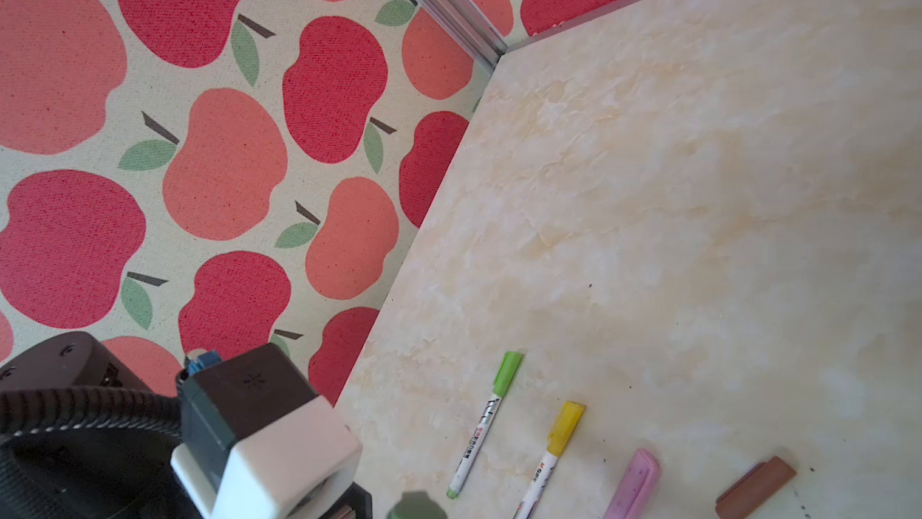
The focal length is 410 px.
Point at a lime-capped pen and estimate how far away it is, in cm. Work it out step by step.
Pixel: (512, 358)
Endpoints: (450, 498), (515, 352)
Apparent size = √((515 - 450)² + (498 - 352)²) = 160 px
Real size ≈ 14.0 cm
Depth = focal length · real size / apparent size = 410 · 14.0 / 160 = 35.9 cm
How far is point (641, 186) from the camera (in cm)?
34.2
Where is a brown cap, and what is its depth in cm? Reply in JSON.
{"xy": [767, 477], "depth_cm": 20.9}
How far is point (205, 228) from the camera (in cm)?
55.8
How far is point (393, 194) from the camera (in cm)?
66.8
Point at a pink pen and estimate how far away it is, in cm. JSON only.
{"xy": [641, 477], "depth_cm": 25.4}
